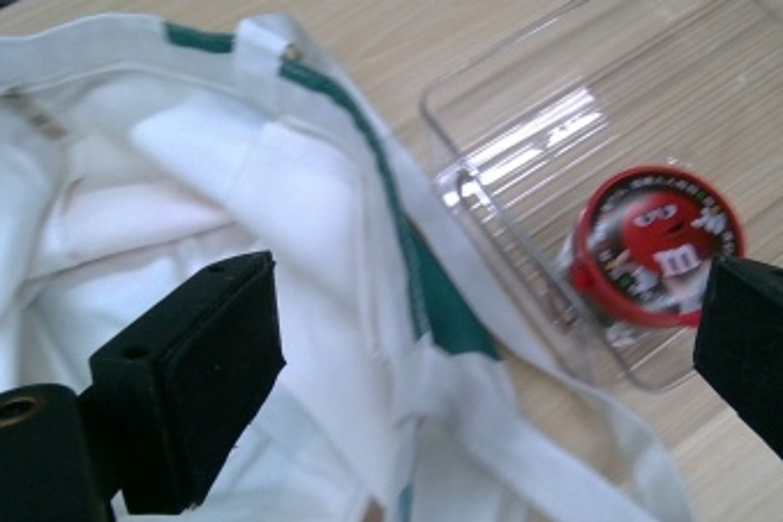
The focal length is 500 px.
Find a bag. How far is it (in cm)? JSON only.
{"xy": [176, 146], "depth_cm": 24.9}
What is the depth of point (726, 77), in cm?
31.0
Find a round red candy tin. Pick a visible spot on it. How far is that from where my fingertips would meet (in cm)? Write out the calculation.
Where the fingertips would meet: at (495, 310), depth ≈ 11.4 cm
Round red candy tin: at (659, 225), depth ≈ 19.7 cm
Ahead = object depth - fingertip depth = 19.7 - 11.4 = 8.3 cm
Right of the fingertips ≈ 7.2 cm
Down from the fingertips ≈ -2.8 cm
Straight-line distance = √(ahead² + right² + down²) = √(8.3² + 7.2² + (-2.8)²) = 11.3 cm
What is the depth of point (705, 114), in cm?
30.3
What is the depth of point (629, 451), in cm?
23.2
